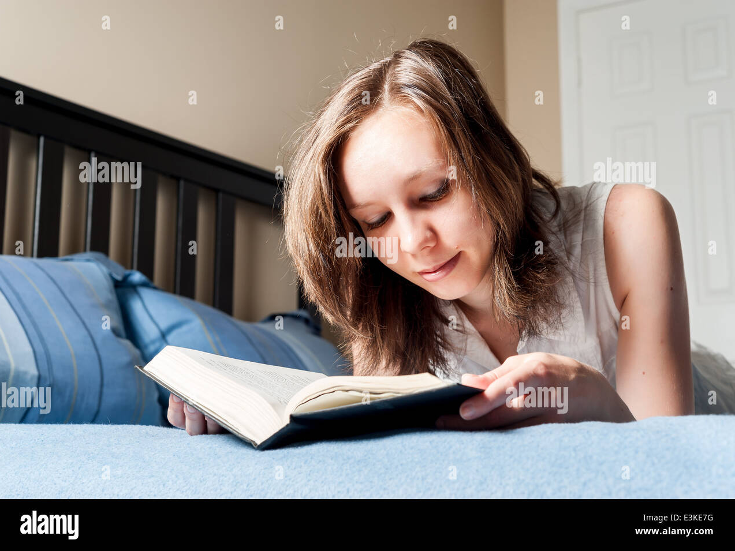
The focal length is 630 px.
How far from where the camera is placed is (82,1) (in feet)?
5.08

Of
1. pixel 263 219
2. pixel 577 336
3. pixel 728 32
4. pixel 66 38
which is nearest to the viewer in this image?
pixel 577 336

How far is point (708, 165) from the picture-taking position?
8.03 ft

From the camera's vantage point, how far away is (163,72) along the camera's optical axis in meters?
1.74

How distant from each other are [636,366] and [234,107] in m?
1.50

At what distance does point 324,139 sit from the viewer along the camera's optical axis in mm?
908

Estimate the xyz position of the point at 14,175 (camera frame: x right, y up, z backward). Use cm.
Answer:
(-78, 22, -140)

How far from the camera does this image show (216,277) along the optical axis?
70.8 inches

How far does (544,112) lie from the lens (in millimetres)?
2917

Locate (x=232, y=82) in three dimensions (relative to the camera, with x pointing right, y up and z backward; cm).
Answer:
(-41, 59, -194)

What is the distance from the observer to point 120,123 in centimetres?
153

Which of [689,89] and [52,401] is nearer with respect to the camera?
[52,401]

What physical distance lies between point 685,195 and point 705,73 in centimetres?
49

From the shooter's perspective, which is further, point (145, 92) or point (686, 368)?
point (145, 92)

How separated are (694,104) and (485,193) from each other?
208 centimetres

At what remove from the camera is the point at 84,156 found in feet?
5.03

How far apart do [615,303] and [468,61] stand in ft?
1.45

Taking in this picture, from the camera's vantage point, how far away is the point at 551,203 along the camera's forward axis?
1024 mm

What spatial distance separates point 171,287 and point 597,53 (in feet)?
6.84

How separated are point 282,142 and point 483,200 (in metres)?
1.36

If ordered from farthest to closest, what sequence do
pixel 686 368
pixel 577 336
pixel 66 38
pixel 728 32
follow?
pixel 728 32, pixel 66 38, pixel 577 336, pixel 686 368

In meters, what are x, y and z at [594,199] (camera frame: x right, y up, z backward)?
(0.36, 0.12, -0.99)

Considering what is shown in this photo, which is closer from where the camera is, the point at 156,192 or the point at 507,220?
the point at 507,220
